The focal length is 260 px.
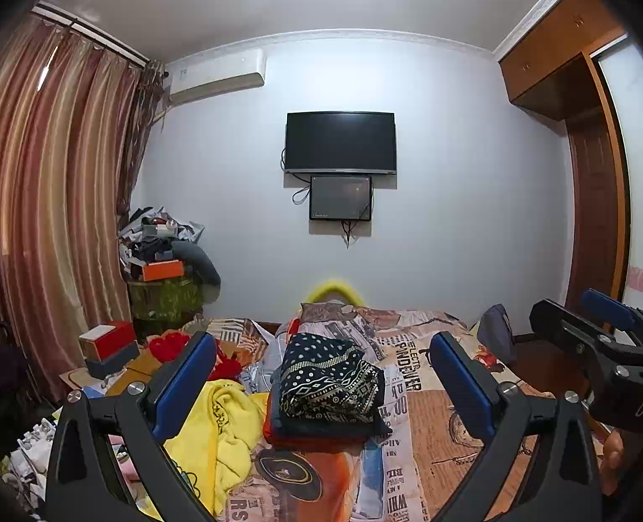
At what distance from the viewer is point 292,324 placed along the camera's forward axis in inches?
36.15

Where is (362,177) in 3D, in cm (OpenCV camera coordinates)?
(25.7, -52.5, 155.0)

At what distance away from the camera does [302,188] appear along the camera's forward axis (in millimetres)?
1673

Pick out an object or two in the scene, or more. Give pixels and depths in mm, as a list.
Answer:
- bed (439, 418): 446 mm
- dark television (340, 142): 1534 mm
- crumpled yellow garment (221, 427): 417 mm

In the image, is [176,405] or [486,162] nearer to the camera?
[176,405]

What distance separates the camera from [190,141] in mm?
1692

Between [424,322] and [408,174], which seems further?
[408,174]

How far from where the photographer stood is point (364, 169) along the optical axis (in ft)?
5.075

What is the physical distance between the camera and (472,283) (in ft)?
5.407

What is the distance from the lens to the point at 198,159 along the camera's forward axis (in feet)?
5.599

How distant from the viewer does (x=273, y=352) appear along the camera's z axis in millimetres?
793

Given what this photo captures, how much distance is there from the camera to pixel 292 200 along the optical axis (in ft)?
5.547

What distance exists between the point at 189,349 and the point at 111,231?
74.37 inches

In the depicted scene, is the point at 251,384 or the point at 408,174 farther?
the point at 408,174

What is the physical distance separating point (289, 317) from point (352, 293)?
48.2 centimetres

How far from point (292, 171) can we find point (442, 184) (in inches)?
40.05

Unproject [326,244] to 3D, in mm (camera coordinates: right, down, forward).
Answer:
(32, -111, 1713)

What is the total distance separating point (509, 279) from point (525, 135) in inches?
47.35
